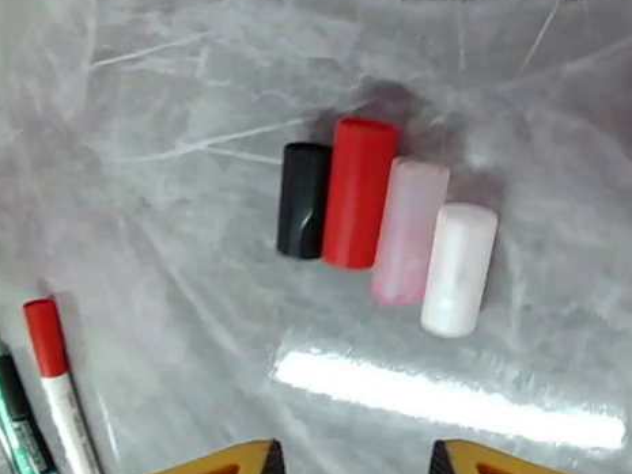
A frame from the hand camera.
From the camera's view, the space between the translucent white cap at 465,234 and the short red plastic cap at 41,314 lies on which side of the short red plastic cap at 41,314, left or right?
right
If a robot sorting these two by position mixed up its rule and ordered them left-to-right instead of right-to-left, which comes first, the short red plastic cap at 41,314 or the translucent white cap at 465,234?
the short red plastic cap
With one ping from a sonar on the camera, would it pick up the echo off the translucent white cap at 465,234 before the one off the short red plastic cap at 41,314?
yes
